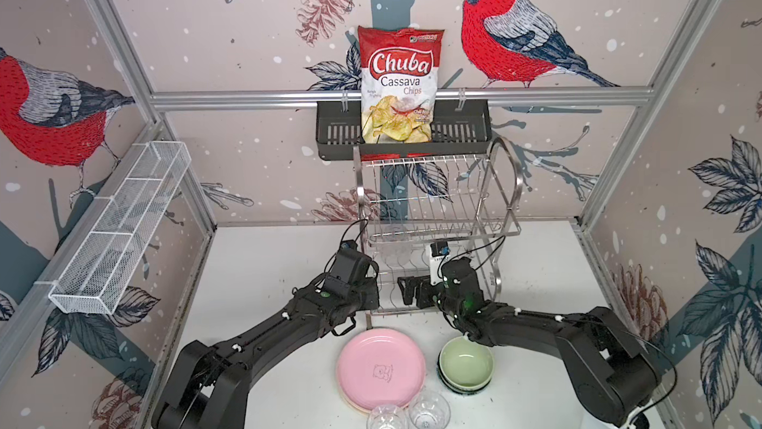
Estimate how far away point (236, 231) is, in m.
1.252
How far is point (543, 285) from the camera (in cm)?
109.8
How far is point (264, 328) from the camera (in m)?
0.549
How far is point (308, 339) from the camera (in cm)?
60.1
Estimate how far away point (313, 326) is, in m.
0.597
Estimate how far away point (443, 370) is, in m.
0.839
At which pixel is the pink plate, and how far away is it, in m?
(378, 366), 0.908 m
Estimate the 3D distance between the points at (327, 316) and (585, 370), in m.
0.370
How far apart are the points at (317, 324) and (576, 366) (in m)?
0.365
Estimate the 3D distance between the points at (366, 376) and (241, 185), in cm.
68.0
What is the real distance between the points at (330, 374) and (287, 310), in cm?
38.7
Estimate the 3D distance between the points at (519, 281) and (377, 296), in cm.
49.1
